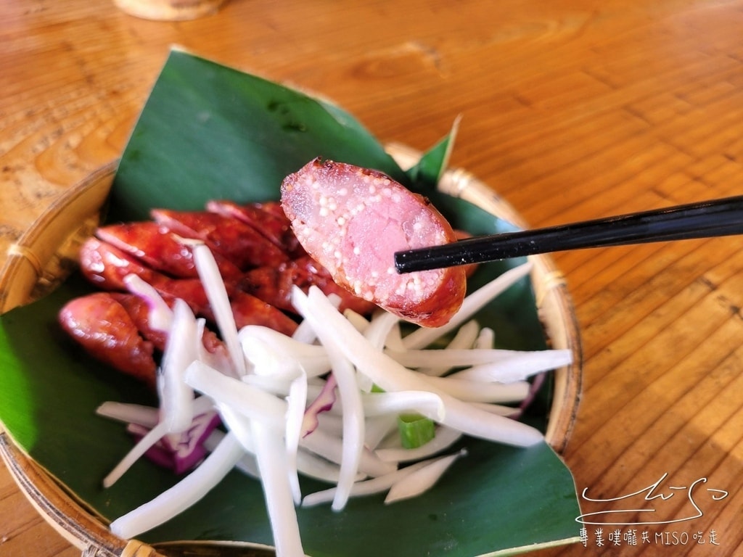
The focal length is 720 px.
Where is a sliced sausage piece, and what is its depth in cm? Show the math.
Pixel: (372, 238)
Endpoints: (293, 173), (457, 308)
Size in the image = sqrt((457 - 293)^2 + (308 - 173)^2) = 212 px
True size ≈ 4.6 cm
Distance from the camera = focal length * true size / size in the image = 720 * 4.6 / 212 = 15.6 cm
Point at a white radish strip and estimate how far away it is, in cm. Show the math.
Pixel: (416, 381)
Endpoints: (297, 289), (524, 445)
Size in the image = sqrt((524 - 297)^2 + (445 - 289)^2) = 275 px
True size ≈ 6.8 cm
Distance from the camera = focal length * true size / size in the image = 720 * 6.8 / 275 = 17.8 cm
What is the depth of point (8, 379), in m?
0.158
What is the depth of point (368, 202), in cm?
15.6
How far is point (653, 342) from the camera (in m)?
0.214
